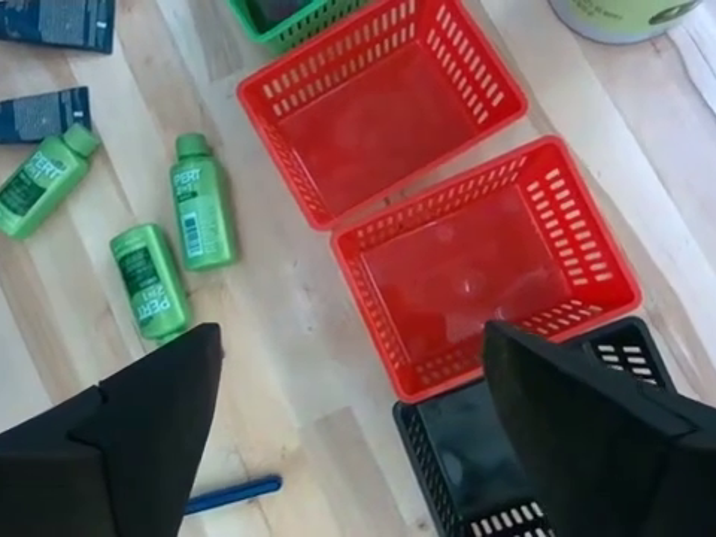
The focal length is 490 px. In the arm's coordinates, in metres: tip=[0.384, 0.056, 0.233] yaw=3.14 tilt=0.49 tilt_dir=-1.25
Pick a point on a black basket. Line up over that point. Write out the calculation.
Black basket: at (439, 463)
Spot straight below the gripper: (387, 330)
Offset right in the image ≈ 0.033 m
Offset up in the image ≈ -0.091 m
Image right, in the arm's axes = (cos(yaw), sin(yaw)) = (cos(3.14), sin(3.14)) = (-1.000, 0.002)
Image up, in the arm's axes = (-sin(yaw), cos(yaw)) = (-0.002, -1.000)
Move = offset right × image right + offset up × image up = 0.033 × (-1.000, 0.002) + (-0.091) × (-0.002, -1.000) = (-0.033, 0.091) m
Target = tip + move = (0.384, 0.056) + (-0.033, 0.091) = (0.351, 0.147) m
Length of the move = √((-0.033)² + 0.091²) = 0.097 m
Lined up before moving (within 0.02 m)? 0.097 ≥ 0.02, so no
